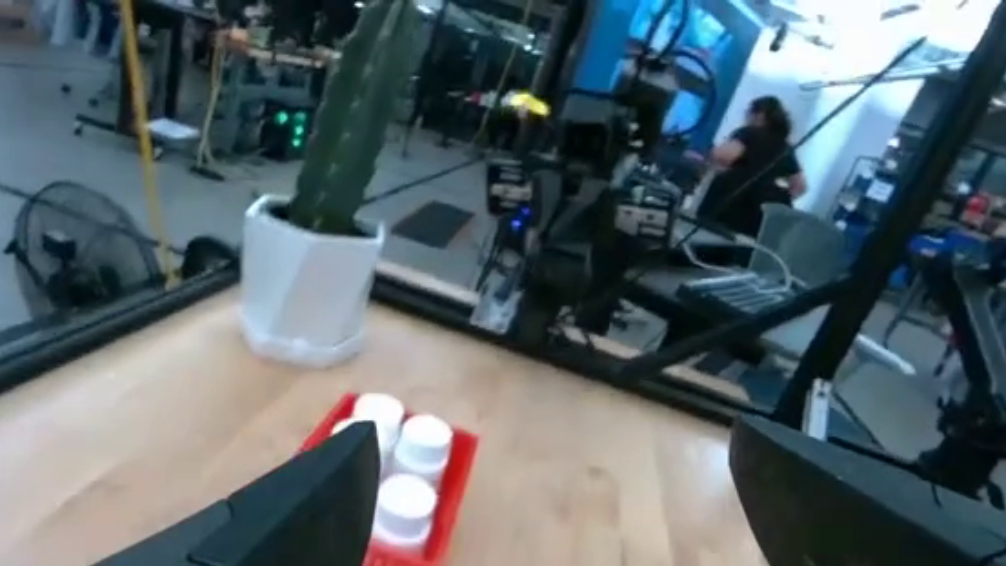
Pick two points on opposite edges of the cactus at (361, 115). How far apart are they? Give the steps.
True size ≈ 6.1 cm
Edge pixels: (322, 102), (386, 123)
Size in the image = √((386 - 322)² + (123 - 102)²) = 67 px
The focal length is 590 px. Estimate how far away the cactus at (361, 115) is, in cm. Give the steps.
Distance from the camera = focal length · true size / size in the image = 590 · 6.1 / 67 = 53.7 cm
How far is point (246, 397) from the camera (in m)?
0.52
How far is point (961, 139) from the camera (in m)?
0.64
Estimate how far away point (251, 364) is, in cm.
57.5
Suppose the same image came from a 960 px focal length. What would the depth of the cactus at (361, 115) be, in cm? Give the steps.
Distance from the camera = focal length · true size / size in the image = 960 · 6.1 / 67 = 87.4 cm
